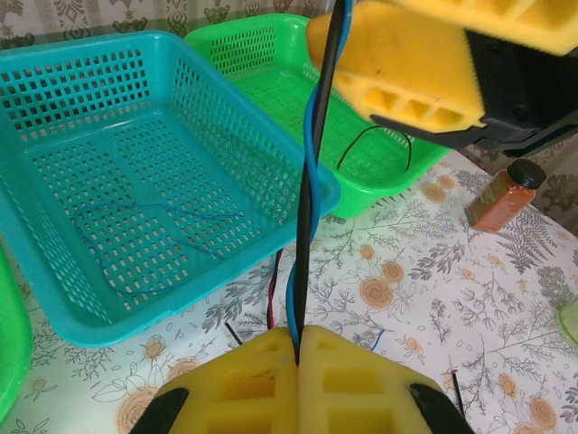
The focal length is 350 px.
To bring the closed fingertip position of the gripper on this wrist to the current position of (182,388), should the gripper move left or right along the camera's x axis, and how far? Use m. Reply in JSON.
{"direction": "left", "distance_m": 0.022}

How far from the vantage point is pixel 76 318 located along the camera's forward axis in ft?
0.74

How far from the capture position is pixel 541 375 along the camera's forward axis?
382 mm

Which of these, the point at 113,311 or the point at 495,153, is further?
the point at 495,153

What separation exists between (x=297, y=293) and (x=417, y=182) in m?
0.50

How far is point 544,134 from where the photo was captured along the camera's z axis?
0.12 metres

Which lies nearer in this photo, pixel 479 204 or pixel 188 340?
pixel 188 340

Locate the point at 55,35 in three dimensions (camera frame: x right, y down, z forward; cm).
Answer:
(-28.8, -22.1, 42.4)

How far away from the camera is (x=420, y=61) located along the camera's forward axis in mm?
114

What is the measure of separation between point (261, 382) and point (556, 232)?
62.3 cm

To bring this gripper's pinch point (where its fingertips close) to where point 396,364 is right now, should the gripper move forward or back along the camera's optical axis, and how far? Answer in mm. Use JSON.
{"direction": "back", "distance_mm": 23}

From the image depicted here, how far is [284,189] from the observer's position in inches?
15.60

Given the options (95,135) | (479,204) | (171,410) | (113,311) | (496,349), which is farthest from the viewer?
(479,204)

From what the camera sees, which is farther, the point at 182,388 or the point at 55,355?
the point at 55,355

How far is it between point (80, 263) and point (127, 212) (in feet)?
0.26

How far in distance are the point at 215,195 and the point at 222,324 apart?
0.17 meters

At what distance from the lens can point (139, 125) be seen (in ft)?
1.61

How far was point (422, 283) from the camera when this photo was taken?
427 millimetres

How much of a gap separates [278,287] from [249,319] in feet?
0.16

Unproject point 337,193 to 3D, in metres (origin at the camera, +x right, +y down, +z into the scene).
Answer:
(0.044, -0.023, 0.343)

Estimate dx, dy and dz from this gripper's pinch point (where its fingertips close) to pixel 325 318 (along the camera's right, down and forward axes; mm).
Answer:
(34, 73, 280)

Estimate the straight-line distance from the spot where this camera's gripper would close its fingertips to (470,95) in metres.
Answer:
0.10

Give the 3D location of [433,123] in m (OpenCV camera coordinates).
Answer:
(0.048, -0.032, 0.120)

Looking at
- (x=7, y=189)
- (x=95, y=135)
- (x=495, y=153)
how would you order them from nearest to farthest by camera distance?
(x=7, y=189) < (x=95, y=135) < (x=495, y=153)

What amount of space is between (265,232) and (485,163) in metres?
0.47

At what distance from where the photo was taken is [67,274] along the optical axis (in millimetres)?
283

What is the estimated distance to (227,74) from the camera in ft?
1.89
